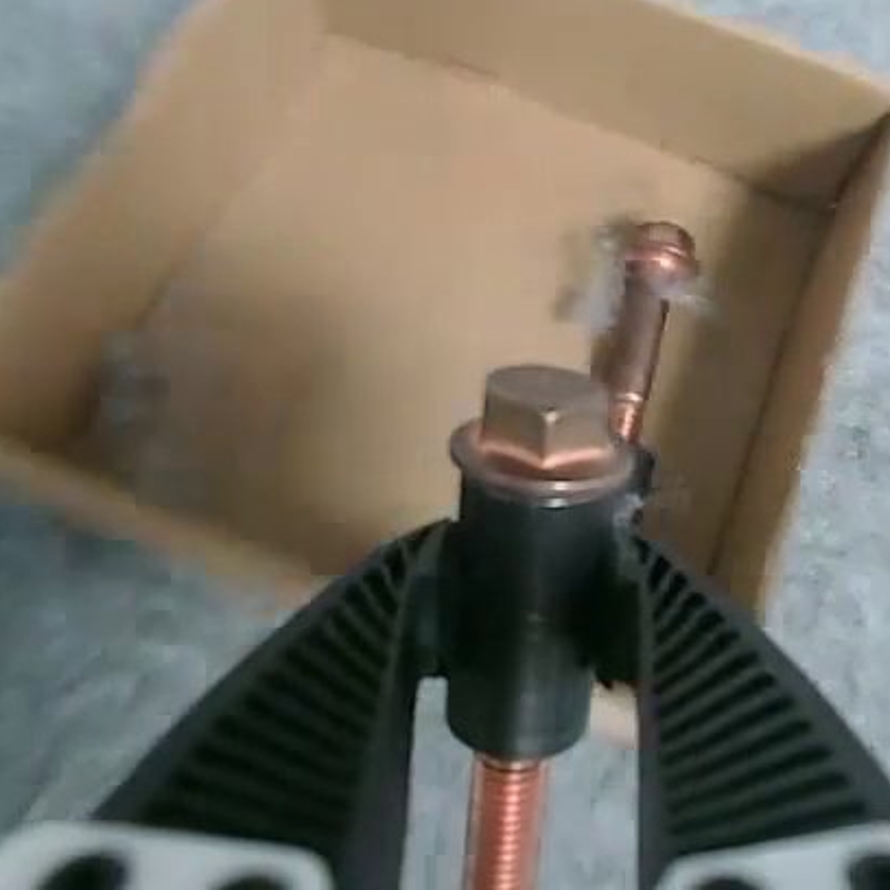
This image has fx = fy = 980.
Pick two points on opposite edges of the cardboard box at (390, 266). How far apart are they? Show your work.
True size ~ 15.7 cm
Endpoints: (88, 162), (813, 412)
Size in the image = sqrt((813 - 88)**2 + (412 - 162)**2) = 767 px
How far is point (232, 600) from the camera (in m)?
0.217
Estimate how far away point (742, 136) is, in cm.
25.2
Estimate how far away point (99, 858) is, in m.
0.072
